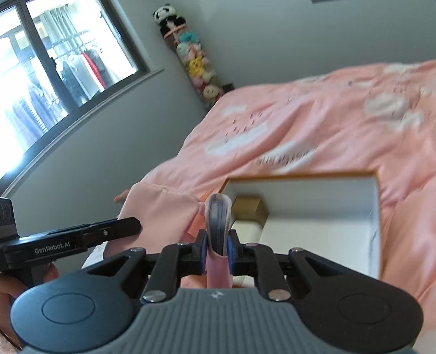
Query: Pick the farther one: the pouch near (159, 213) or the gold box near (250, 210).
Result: The gold box
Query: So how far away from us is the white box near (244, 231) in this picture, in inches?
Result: 16.9 in
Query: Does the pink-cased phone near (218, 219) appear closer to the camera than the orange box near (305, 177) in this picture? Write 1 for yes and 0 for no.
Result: 1
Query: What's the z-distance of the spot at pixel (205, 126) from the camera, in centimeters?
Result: 94.5 cm
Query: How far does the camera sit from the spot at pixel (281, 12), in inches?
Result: 52.9 in
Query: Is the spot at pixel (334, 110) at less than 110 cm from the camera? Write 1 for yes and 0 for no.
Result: 1
